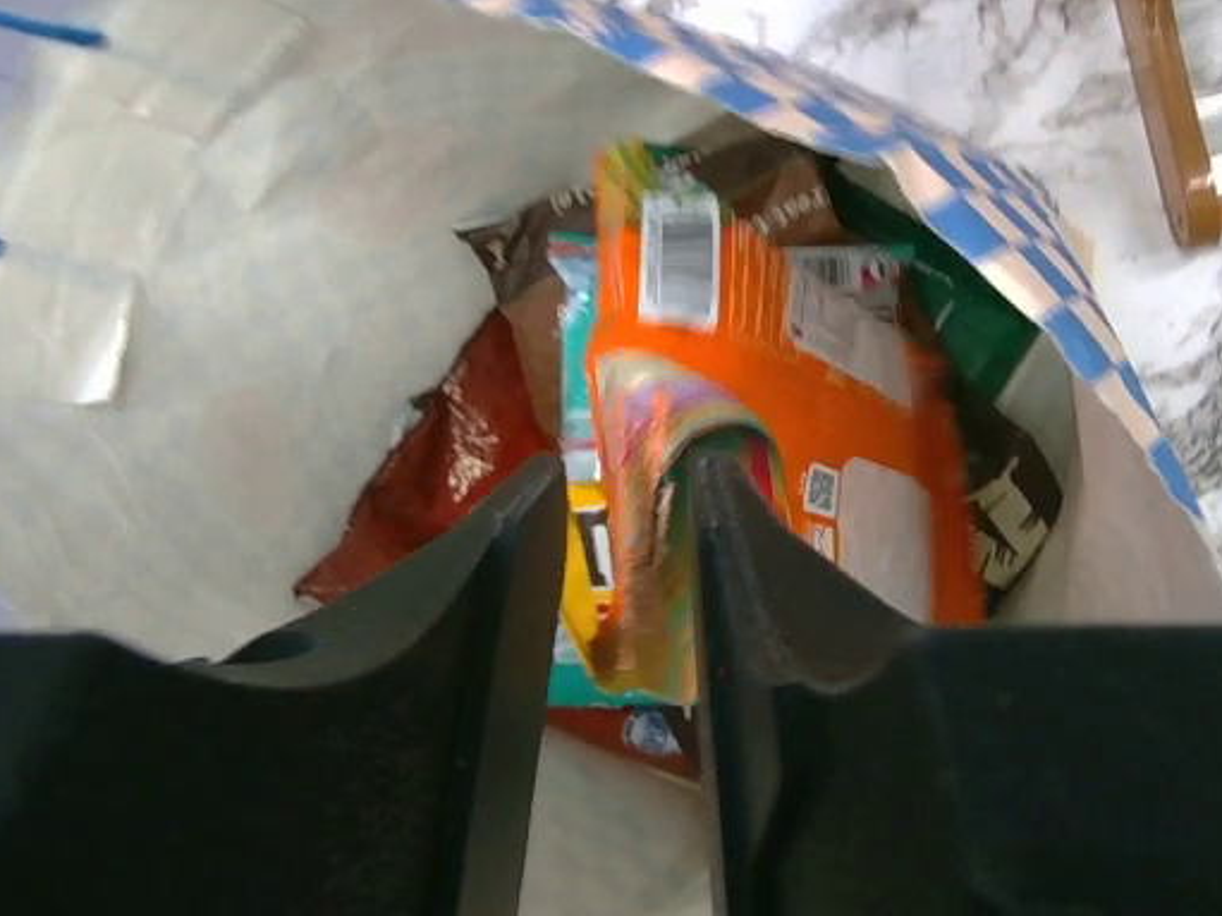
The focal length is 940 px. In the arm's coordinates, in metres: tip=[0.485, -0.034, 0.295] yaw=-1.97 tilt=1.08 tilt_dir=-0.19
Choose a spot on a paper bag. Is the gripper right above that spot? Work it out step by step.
Paper bag: pixel (185, 247)
Where the gripper would land: (879, 495)
Error right in the image ≈ -0.191 m
Error up in the image ≈ 0.079 m
Image right, in the arm's axes = (cos(yaw), sin(yaw)) = (cos(-1.97), sin(-1.97)) = (-0.389, -0.921)
Image up, in the arm's axes = (-sin(yaw), cos(yaw)) = (0.921, -0.389)
Move = error right × image right + error up × image up = -0.191 × (-0.389, -0.921) + 0.079 × (0.921, -0.389) = (0.147, 0.145) m
Target = tip + move = (0.485, -0.034) + (0.147, 0.145) = (0.632, 0.111) m
Length of the move = √(0.147² + 0.145²) = 0.206 m
Lined up (within 0.02 m)? 0.206 ≥ 0.02, so no
